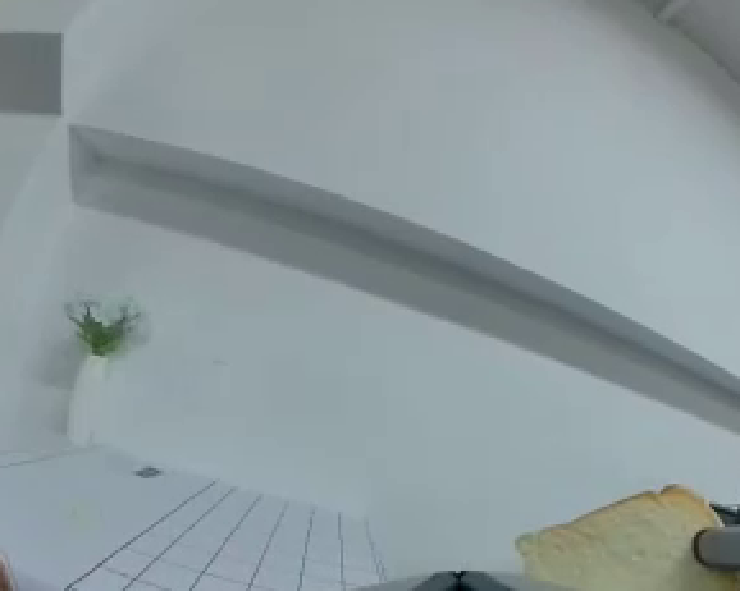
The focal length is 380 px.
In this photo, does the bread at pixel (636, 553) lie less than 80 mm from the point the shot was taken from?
No.

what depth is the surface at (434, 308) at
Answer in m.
Around 1.040 m.

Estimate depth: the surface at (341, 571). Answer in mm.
Around 542 mm.

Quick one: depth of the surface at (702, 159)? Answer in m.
Around 1.173 m.

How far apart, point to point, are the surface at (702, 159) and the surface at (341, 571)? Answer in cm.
Around 179.6 cm.

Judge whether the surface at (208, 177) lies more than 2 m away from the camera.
No.

